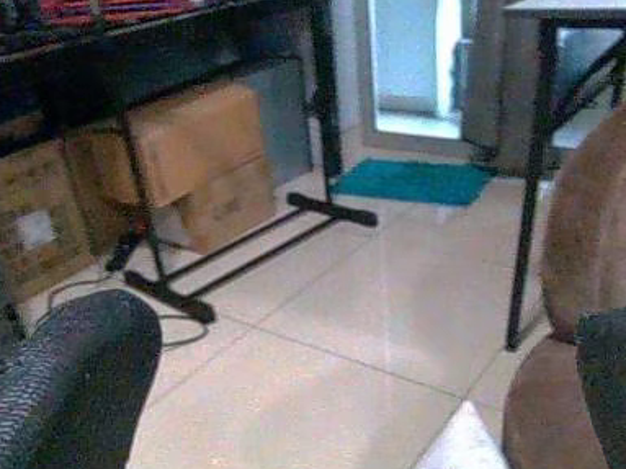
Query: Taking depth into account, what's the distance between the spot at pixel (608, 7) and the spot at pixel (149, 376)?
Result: Around 44.8 inches
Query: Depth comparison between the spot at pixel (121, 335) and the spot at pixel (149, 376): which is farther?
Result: The spot at pixel (149, 376)
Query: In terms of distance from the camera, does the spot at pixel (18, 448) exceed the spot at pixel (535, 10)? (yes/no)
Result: No
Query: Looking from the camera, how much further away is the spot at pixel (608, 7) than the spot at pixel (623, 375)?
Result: Around 38.2 inches
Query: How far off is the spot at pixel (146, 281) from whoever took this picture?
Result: Around 71.1 inches
